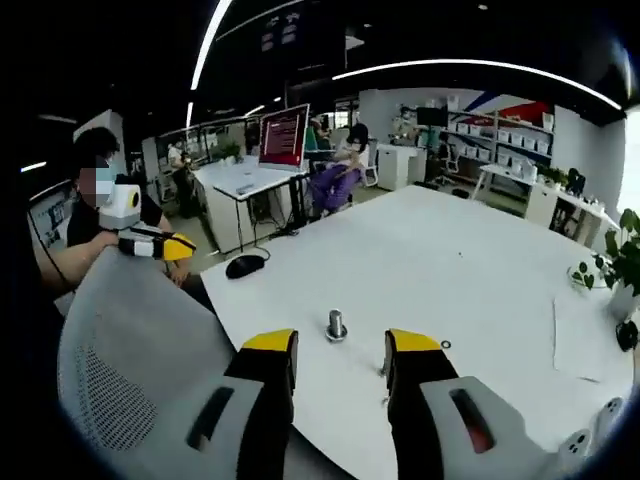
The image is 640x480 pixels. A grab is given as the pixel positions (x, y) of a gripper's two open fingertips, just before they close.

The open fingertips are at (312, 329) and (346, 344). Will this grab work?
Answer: No

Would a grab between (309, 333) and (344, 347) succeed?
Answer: No

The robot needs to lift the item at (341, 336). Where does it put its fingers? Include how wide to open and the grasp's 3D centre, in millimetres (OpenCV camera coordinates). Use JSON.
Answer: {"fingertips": [[323, 326], [347, 322]], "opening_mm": 41, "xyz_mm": [4, 143, 333]}

